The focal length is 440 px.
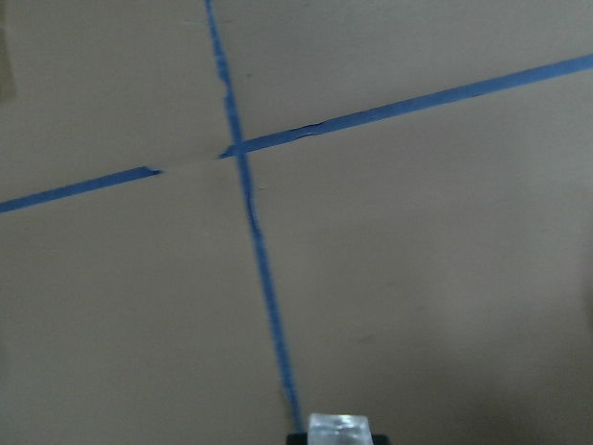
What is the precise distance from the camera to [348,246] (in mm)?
350

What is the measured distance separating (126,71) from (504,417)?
1.362 ft

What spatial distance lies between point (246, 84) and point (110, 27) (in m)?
0.141

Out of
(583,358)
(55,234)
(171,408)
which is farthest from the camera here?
(55,234)

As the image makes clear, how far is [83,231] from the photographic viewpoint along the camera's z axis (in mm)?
400

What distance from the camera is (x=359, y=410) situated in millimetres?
347

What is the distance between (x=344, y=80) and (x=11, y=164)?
318 millimetres

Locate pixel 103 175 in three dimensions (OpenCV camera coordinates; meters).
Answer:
(-0.172, -0.042, 0.397)

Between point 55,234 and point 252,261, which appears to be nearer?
point 252,261

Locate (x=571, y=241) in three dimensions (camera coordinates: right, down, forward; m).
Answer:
(0.197, 0.014, 0.316)

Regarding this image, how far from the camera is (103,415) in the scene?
0.394 metres

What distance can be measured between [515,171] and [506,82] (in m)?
0.067

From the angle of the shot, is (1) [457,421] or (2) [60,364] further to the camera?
(2) [60,364]

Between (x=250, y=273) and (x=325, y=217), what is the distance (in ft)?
0.254

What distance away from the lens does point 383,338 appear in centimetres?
34.3

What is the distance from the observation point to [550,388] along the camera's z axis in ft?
1.042

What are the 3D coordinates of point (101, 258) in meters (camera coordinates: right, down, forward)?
(-0.173, 0.032, 0.396)

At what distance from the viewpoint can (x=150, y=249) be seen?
38.6 centimetres

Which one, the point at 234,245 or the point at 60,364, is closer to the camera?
the point at 234,245

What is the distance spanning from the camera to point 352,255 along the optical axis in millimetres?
349

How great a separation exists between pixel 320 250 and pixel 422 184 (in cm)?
9.4

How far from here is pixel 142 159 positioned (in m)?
0.389

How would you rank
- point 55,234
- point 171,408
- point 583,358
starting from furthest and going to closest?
point 55,234 > point 171,408 > point 583,358
